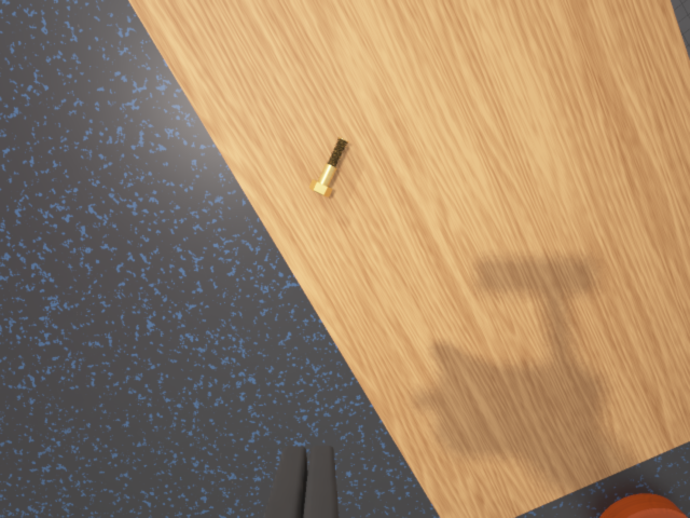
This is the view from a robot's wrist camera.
### I want to know how far the bolt at pixel (329, 171) is from the camera. Measure in centimeters.
Approximately 31.3 cm.

### If I'm looking through this camera, how far away is the surface at (256, 301)? Measure in centimeters.
Approximately 35.2 cm.

### Depth ordering question: the surface at (247, 367) in front of the surface at (101, 98) relative to the camera? Return a boolean.
False

### Need the closer of the surface at (643, 142) and the surface at (423, 444) to the camera.
The surface at (643, 142).

### What is the depth value of the surface at (570, 268)? Measure in centimeters.
Approximately 34.5 cm.

